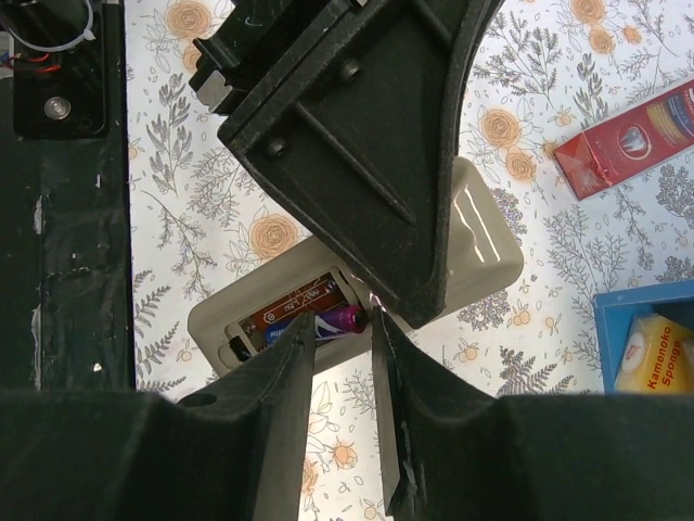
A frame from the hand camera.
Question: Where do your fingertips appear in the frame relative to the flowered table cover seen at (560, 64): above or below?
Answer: below

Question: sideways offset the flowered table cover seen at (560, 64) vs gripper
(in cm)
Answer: 21.4 cm to the right

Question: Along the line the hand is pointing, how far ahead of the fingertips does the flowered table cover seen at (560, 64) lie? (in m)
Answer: 0.348 m

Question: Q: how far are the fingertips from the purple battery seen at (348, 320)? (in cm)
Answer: 0.4 cm

